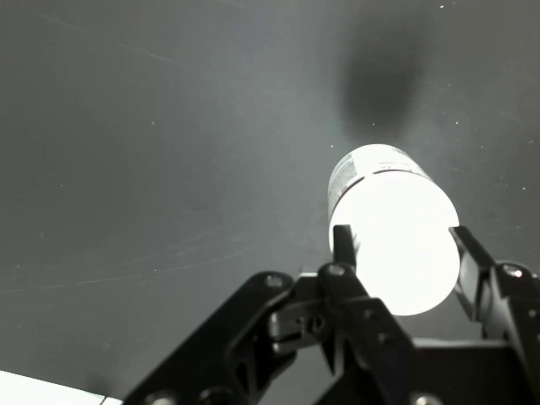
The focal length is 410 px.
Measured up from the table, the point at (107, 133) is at 0.0 cm.
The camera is 33.1 cm above the table.
